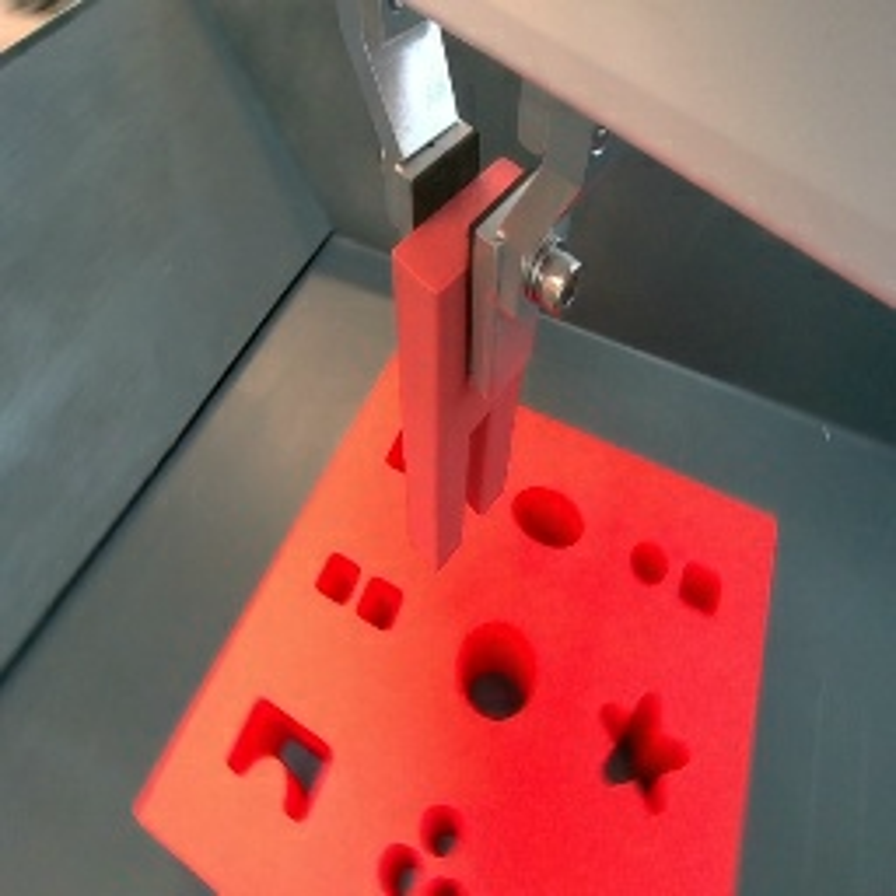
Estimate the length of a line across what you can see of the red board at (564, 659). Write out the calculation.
True span ≈ 24.2 cm
Edges: (239, 623), (758, 681)
Span in the image = sqrt((758 - 239)^2 + (681 - 623)^2) = 522 px
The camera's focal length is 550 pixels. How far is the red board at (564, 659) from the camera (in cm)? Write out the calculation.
Distance = focal length * true span / span in the image = 550 * 24.2 / 522 = 25.5 cm
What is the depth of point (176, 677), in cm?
30.7
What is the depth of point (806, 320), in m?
0.34
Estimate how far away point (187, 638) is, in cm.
31.7
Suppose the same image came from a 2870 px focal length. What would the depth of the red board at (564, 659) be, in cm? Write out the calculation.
Distance = focal length * true span / span in the image = 2870 * 24.2 / 522 = 133.1 cm
